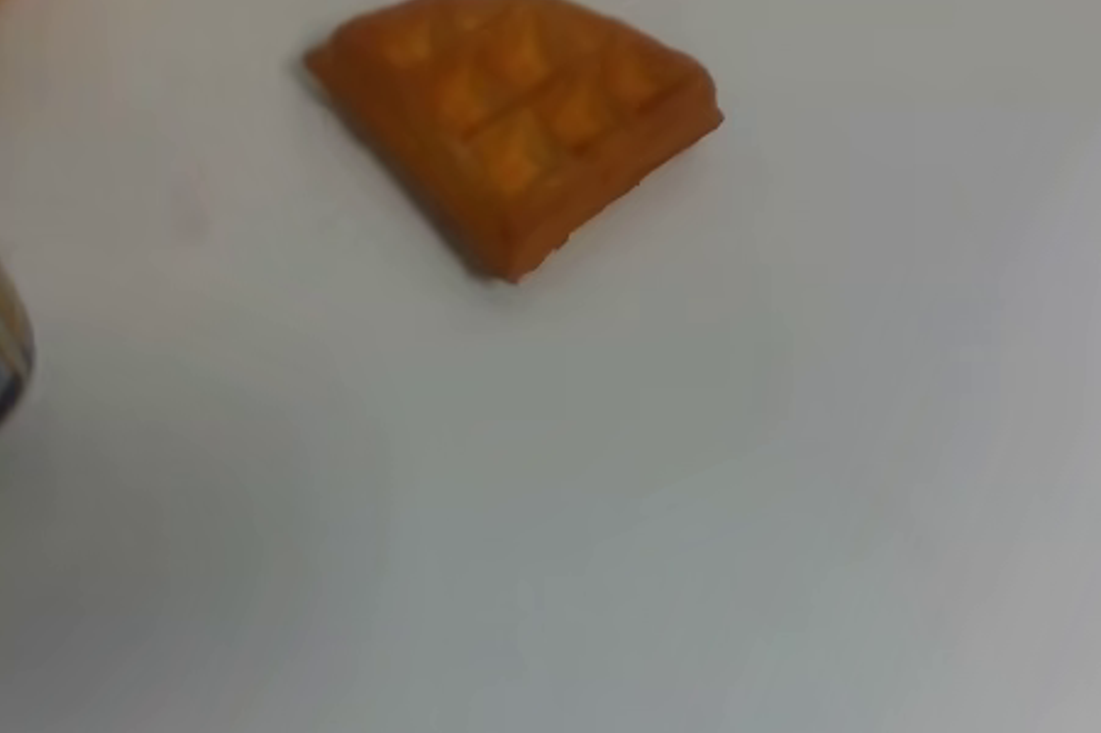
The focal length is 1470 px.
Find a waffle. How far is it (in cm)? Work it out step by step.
Position in the image: (513, 111)
Edge pixels: (398, 180), (604, 16)
Size in pixels = sqrt((604 - 398)^2 + (180 - 16)^2) = 263 px
Physical size: about 7.4 cm
Distance from the camera = focal length * physical size / size in pixels = 1470 * 7.4 / 263 = 41.4 cm
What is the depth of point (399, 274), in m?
0.416
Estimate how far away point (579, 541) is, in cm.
40.7
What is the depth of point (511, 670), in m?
0.394
